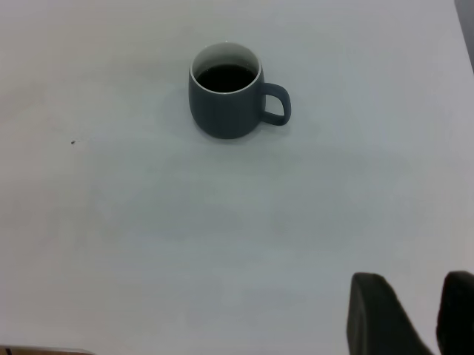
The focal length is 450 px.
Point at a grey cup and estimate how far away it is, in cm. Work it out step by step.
Location: (222, 115)
Endpoints: (222, 43), (248, 133)
Span in the image = sqrt((248 - 222)**2 + (133 - 43)**2) = 94 px
Actual span ~ 11.3 cm
Depth = focal length * actual span / span in the image = 450 * 11.3 / 94 = 54.1 cm
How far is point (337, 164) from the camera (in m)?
0.558
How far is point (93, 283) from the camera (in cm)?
48.0
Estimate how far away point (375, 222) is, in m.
0.520
